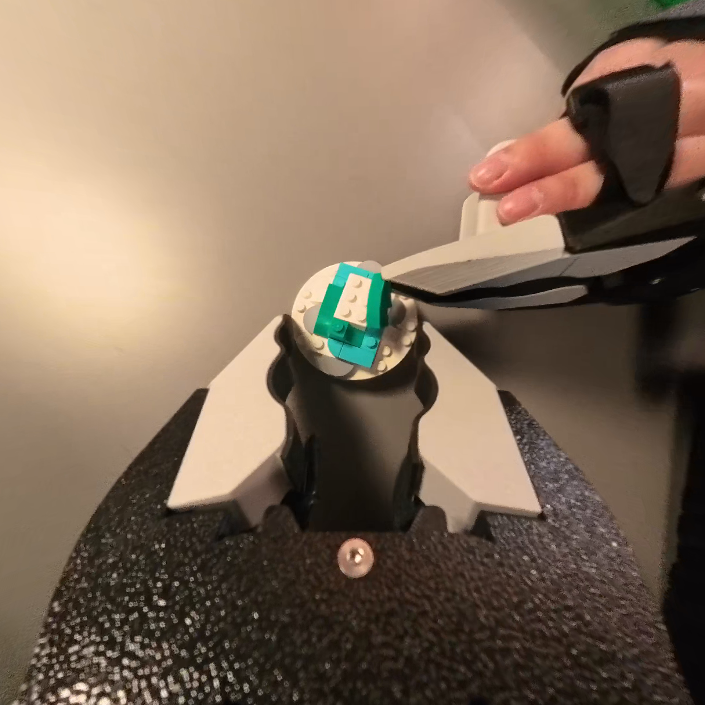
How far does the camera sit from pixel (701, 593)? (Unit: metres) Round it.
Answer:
around 0.15m
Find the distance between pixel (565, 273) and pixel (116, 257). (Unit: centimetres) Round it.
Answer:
around 20cm
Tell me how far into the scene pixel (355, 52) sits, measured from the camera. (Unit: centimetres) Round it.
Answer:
around 21cm
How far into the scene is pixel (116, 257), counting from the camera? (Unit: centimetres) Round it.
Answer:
around 14cm
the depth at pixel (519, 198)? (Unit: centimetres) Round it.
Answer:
around 11cm
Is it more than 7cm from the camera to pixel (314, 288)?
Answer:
yes
